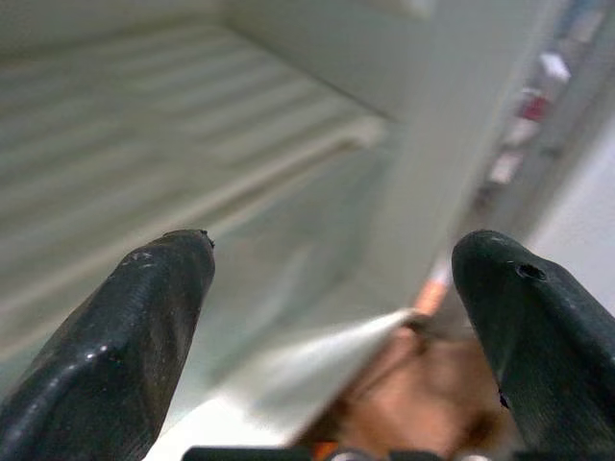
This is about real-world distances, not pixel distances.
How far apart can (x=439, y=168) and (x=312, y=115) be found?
13.0 cm

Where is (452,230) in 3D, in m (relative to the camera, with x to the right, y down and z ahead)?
(0.136, 0.000, 0.381)

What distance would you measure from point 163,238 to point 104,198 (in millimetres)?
155

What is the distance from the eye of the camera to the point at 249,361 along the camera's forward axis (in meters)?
0.415

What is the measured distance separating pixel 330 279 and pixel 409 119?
222 millimetres

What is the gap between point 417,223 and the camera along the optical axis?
1.321 feet

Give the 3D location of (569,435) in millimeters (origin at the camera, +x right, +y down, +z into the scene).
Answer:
(42, 34, 64)

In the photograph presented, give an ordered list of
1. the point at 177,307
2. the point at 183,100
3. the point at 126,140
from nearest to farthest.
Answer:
the point at 177,307 < the point at 126,140 < the point at 183,100

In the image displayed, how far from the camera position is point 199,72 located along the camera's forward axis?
0.324 m

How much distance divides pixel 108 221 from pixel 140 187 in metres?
0.029

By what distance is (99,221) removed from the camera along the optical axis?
20.8 centimetres

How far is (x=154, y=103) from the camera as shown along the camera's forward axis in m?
0.285

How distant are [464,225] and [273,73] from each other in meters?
0.224

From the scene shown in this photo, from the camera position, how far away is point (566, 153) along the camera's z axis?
0.936ft

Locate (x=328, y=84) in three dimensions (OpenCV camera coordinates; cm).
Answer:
(1.3, -12.5, 33.5)

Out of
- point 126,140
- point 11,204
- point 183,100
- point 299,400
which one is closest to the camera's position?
point 11,204

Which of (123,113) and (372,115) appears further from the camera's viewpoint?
(372,115)

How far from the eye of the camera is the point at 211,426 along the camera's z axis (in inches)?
14.61

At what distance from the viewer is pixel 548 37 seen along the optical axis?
0.824 ft

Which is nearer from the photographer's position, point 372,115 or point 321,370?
point 372,115

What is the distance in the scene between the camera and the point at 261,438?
14.62 inches

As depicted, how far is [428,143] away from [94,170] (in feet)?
0.860

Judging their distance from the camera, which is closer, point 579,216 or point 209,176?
point 209,176
